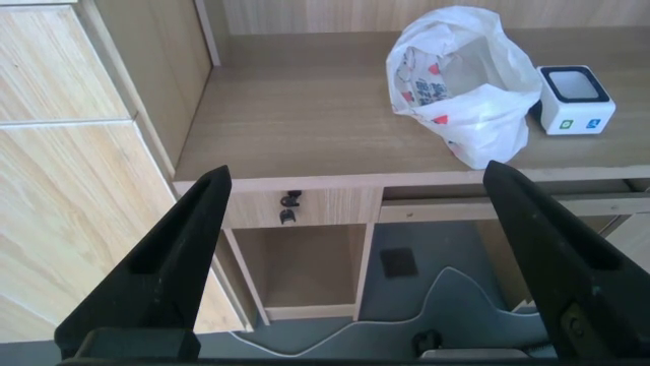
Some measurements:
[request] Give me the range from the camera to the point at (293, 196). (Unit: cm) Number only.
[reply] 50.0
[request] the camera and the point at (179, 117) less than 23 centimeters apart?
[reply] No
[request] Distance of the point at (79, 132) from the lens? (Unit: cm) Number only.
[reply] 39.4
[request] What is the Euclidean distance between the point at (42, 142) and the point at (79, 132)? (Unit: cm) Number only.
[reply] 5.2
